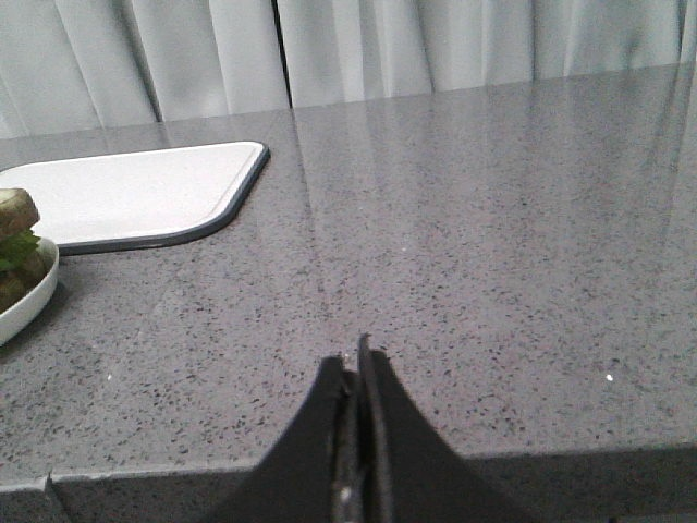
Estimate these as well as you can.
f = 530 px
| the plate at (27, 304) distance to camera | 12 inches |
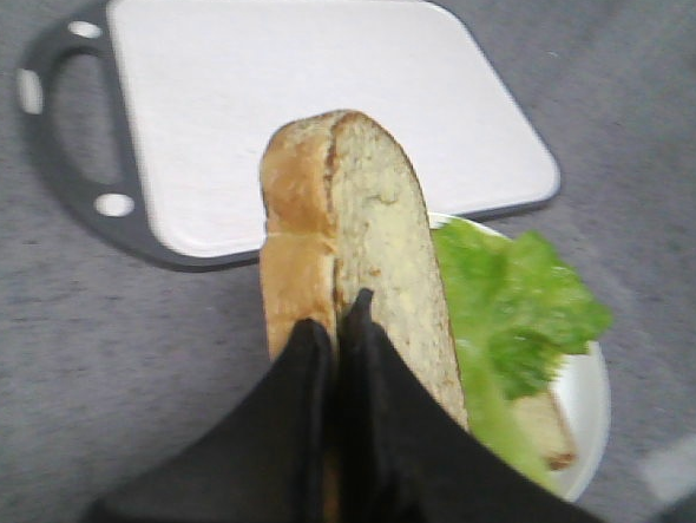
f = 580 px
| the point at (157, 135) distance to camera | 14 inches |
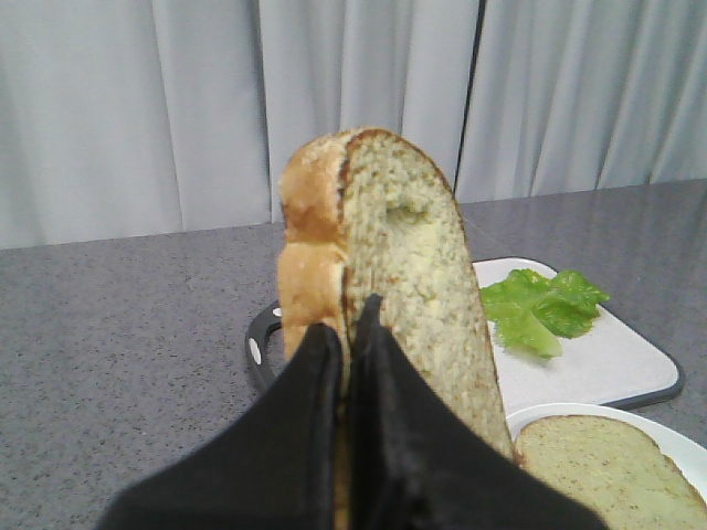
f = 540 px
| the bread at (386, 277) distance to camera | 6 inches |
